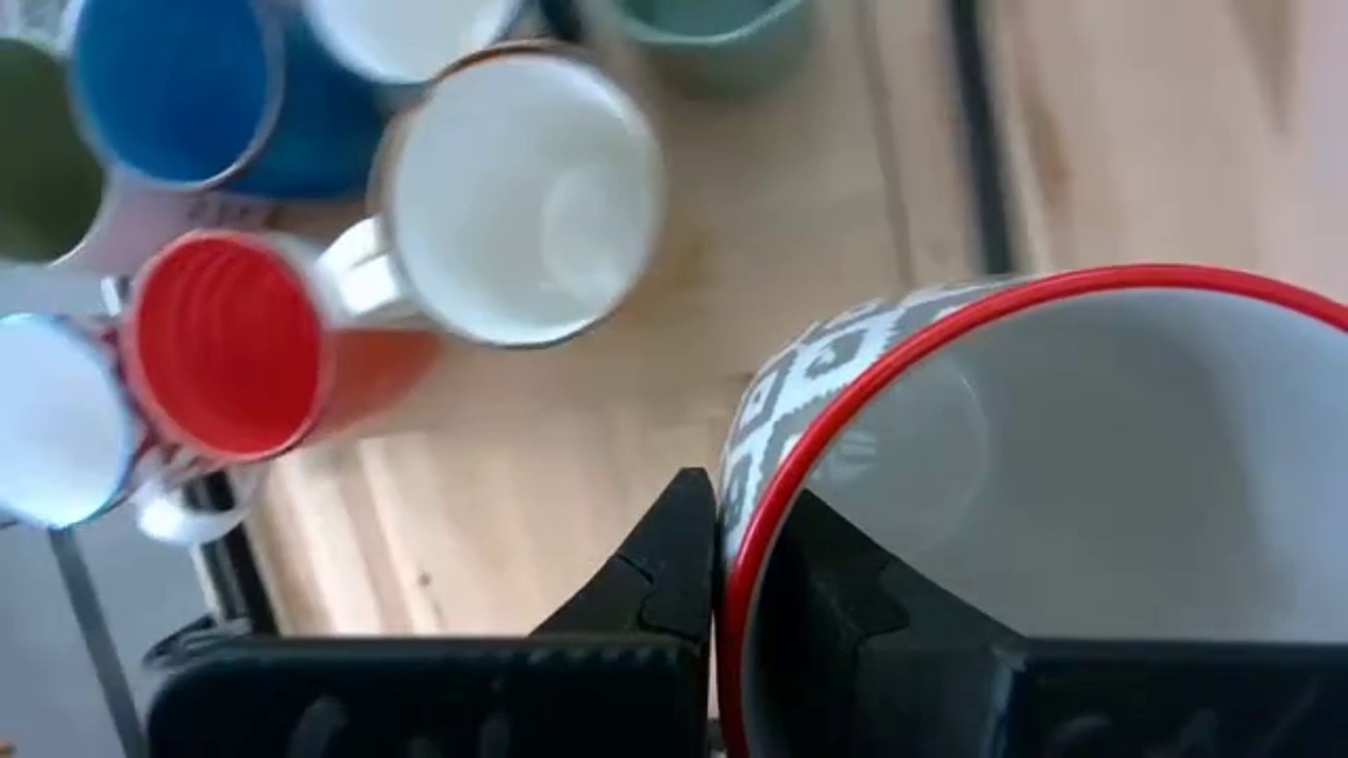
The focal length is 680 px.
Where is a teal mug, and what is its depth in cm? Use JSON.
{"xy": [723, 45], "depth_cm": 29.7}
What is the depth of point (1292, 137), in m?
0.31
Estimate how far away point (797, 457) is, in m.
0.07
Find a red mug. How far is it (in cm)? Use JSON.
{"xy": [264, 361], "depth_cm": 28.2}
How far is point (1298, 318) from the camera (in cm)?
8.1
